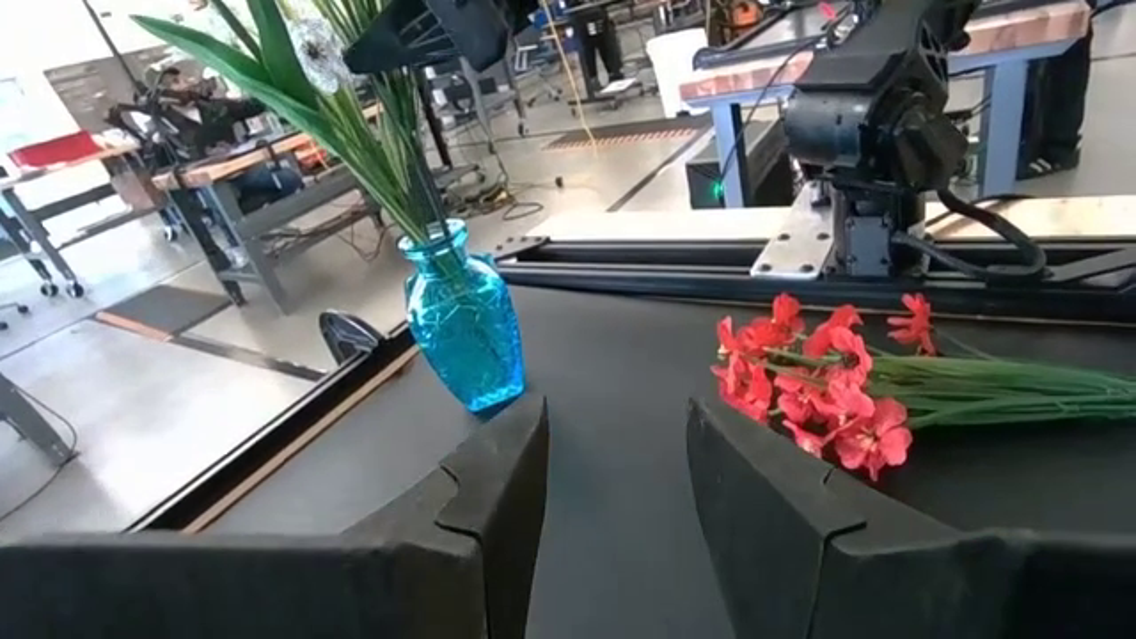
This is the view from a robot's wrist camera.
relative to the blossom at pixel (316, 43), is the red flower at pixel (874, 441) left or right in the picture? -> right
Does the width of the blue vase exceed 3 cm? Return a boolean. -> true
compared to the red flower, is the blue vase farther from or closer to the camera? -> farther
